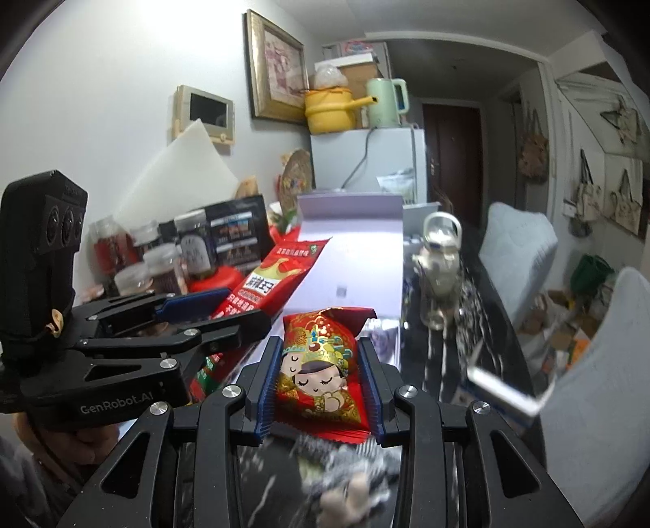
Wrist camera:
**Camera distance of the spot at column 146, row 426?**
around 5.2 cm

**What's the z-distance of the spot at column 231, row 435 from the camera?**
around 6.2 cm

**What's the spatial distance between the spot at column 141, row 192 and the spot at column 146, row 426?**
around 53.3 cm

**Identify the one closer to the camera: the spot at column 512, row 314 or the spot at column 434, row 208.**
the spot at column 512, row 314

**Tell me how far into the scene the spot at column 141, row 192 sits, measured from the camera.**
around 41.0 cm

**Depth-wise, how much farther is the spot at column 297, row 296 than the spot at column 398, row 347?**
around 11.7 cm

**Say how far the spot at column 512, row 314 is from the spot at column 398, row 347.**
around 35.3 cm

